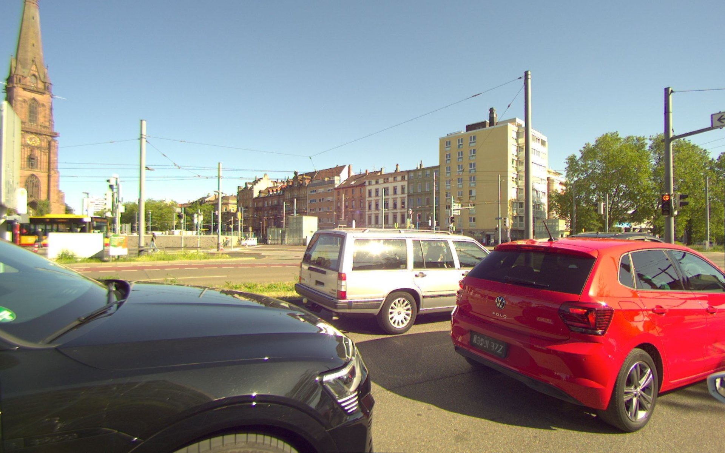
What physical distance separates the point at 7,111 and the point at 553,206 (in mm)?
75373

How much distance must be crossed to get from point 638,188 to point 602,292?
72733mm

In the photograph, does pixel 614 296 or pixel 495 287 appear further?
pixel 495 287

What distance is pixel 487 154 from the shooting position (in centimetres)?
7426

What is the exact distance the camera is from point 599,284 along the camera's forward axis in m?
2.91

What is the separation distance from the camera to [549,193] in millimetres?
71217

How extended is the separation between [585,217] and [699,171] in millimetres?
19548

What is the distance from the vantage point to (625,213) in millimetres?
73159

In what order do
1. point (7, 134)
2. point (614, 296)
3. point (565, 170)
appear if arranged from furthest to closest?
1. point (565, 170)
2. point (7, 134)
3. point (614, 296)

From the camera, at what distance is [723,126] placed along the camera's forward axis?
1341cm

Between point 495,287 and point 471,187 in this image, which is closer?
point 495,287

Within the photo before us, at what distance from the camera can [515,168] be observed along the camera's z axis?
74.7m

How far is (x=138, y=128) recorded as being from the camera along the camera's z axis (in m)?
19.6

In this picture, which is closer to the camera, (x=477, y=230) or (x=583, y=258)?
(x=583, y=258)

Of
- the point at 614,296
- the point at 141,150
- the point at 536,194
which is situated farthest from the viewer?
the point at 536,194

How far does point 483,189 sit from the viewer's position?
74.6 m

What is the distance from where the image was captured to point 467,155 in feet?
255

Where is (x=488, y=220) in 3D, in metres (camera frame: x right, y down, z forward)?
(24.40, -1.65, 73.95)

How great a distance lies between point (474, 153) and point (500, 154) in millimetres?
5451

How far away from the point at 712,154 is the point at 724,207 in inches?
438

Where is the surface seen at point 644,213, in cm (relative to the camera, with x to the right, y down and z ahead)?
(4901, -265, 6516)

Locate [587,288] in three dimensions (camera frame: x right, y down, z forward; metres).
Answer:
(1.72, 0.44, 2.88)

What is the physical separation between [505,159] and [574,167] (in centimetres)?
1312
